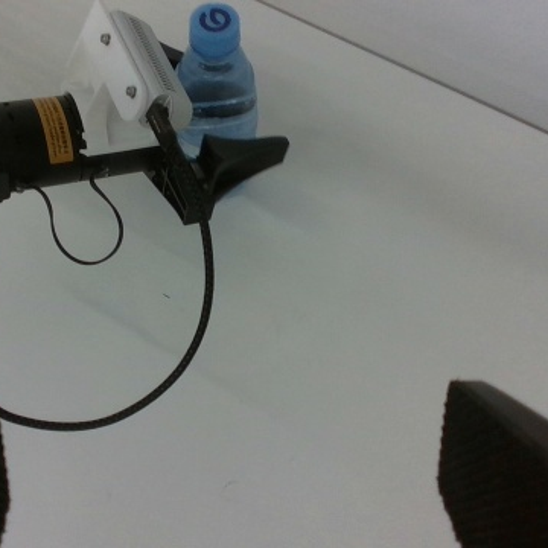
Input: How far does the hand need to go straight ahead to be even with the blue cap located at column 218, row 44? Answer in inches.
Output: Looks like 15 inches.
